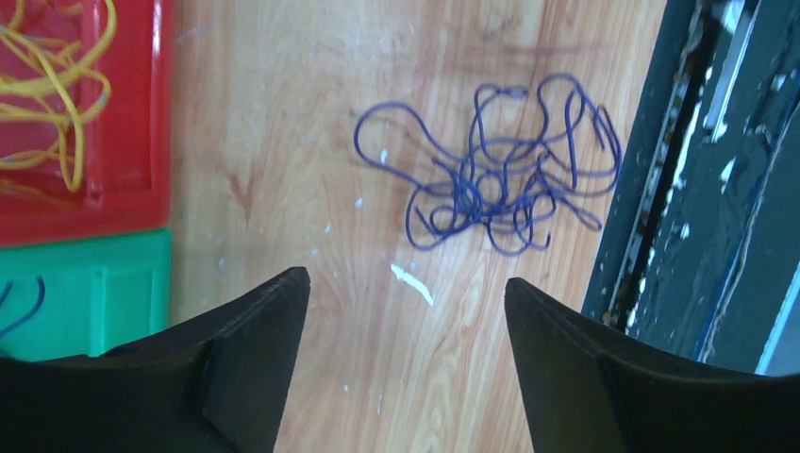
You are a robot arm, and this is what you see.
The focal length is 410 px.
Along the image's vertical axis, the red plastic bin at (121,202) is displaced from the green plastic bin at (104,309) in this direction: up.
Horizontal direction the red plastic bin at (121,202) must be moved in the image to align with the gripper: right.
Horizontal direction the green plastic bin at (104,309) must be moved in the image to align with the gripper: right.
